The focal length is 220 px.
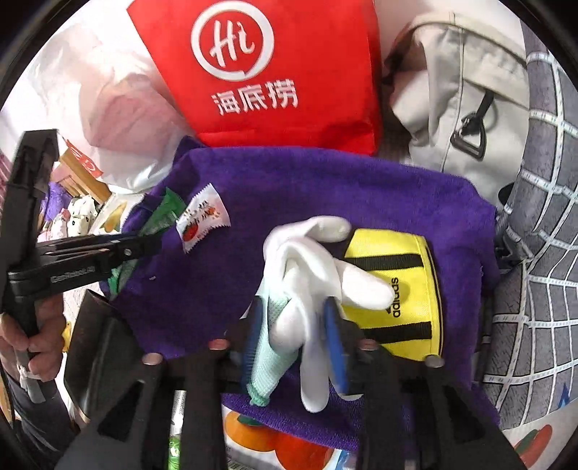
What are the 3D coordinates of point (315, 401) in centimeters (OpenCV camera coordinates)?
(1.1, 7.8, 9.2)

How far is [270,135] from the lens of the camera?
0.21 meters

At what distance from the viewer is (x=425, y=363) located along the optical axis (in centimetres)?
6.2

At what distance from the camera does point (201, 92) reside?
0.18 meters

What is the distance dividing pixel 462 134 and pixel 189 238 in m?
0.27

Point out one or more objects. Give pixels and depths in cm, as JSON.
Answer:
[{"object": "green sachet", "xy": [164, 213], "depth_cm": 17.6}, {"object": "white sachet", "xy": [202, 221], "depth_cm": 21.5}, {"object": "yellow pouch", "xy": [408, 289], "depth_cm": 12.4}, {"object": "beige bag", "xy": [451, 90], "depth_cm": 11.3}, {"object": "white glove", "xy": [307, 260], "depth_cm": 12.4}, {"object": "purple towel", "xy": [307, 180], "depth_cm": 21.1}]

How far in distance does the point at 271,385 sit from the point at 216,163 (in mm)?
239

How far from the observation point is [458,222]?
0.435ft

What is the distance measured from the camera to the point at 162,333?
0.472 feet

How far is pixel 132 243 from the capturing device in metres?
0.14

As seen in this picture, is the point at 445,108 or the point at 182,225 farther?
the point at 182,225

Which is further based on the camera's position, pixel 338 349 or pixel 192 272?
pixel 192 272

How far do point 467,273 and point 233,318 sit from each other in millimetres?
175

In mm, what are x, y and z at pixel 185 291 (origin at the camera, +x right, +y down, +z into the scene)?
(-99, 42, 185)

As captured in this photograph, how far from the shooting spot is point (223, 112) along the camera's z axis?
20.4cm

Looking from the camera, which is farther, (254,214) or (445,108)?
(254,214)

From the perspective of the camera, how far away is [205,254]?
7.94 inches

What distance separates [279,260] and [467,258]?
0.13 metres
